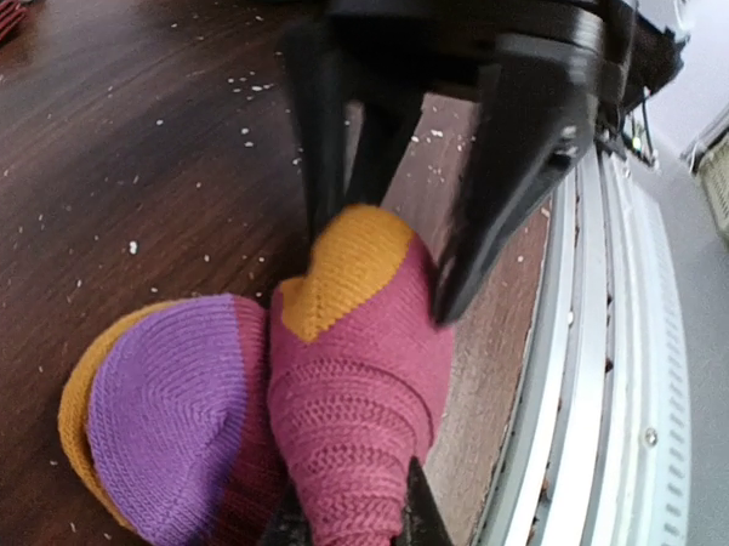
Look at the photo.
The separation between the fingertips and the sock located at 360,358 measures 34mm.
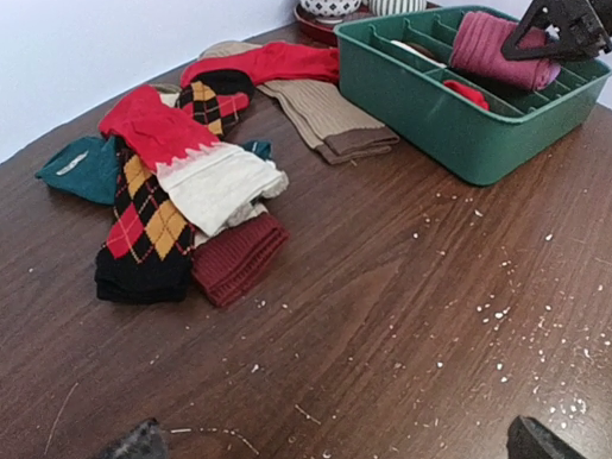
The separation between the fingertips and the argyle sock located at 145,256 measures 232mm.
